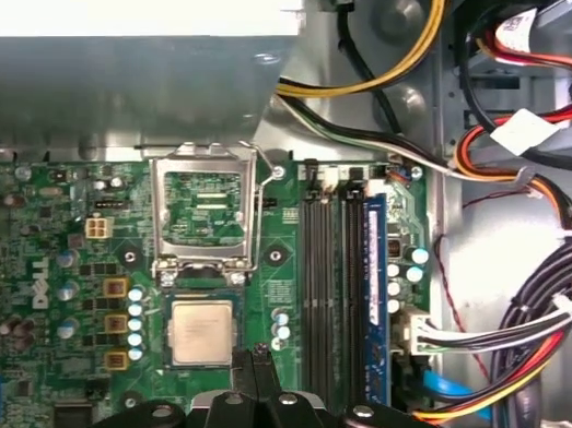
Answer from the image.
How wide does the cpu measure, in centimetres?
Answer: 3.3
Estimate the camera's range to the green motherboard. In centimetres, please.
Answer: 22.4
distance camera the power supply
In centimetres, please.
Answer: 10.3
